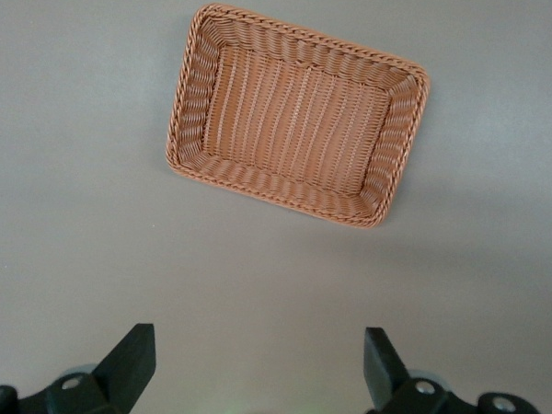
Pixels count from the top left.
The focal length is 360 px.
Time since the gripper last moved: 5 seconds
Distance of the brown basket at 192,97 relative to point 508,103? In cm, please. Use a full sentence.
The actual distance between point 508,103 and the brown basket at 192,97 is close to 48.6 centimetres.
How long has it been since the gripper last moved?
5 seconds
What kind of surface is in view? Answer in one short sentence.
It is a plain, smooth grey surface.
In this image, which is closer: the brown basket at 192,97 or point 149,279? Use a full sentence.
The brown basket at 192,97 and point 149,279 differ in depth, and the closer of them is the brown basket at 192,97.
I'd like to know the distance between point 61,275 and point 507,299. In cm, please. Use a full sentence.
The direct distance between point 61,275 and point 507,299 works out to 79.9 centimetres.
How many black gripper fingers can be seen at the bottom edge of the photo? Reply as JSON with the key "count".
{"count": 2}
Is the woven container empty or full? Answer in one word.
Empty
